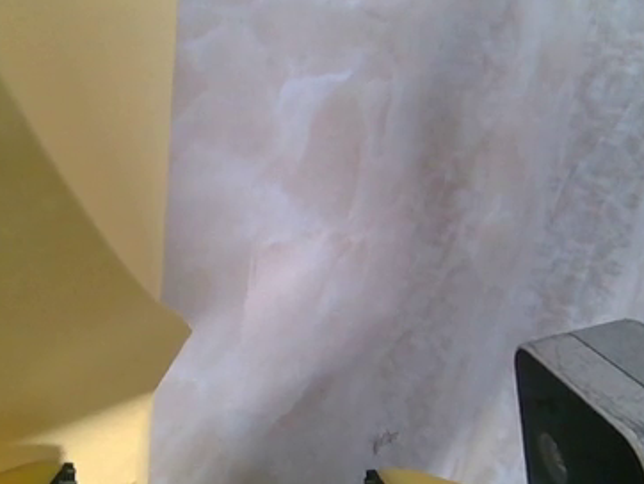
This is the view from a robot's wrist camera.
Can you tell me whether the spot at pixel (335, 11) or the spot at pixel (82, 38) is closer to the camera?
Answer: The spot at pixel (82, 38).
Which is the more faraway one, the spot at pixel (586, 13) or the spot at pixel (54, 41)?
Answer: The spot at pixel (586, 13).
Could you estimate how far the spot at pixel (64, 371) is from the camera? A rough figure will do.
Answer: About 9 cm.
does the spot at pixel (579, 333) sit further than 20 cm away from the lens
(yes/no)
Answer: No.
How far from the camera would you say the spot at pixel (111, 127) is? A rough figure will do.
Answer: About 9 cm.
